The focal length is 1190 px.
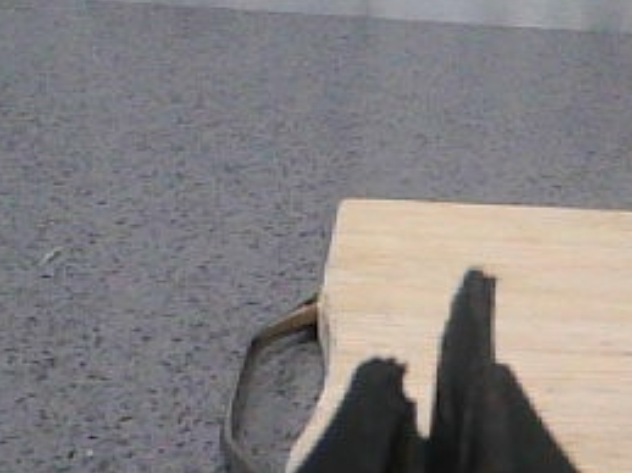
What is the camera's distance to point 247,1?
77.8 centimetres

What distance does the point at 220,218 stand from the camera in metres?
0.45

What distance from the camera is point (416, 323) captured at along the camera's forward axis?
1.103 ft

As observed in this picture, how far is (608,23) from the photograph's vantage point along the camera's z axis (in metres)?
0.78

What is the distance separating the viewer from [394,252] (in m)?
0.38

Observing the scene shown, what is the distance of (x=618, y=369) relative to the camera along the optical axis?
12.28 inches

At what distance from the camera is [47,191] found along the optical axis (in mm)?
473

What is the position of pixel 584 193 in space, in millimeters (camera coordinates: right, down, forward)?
(110, -17, 483)

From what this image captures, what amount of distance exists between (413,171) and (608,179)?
83 millimetres

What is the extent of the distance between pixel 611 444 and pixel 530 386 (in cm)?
3.0

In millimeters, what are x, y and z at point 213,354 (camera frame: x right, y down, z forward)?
(-29, 34, 351)

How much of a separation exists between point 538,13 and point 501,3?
0.084ft

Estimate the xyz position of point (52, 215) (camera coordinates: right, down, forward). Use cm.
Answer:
(-9.5, -0.8, 44.9)

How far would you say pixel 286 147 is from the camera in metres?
0.53

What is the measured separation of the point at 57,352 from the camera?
35.2 centimetres
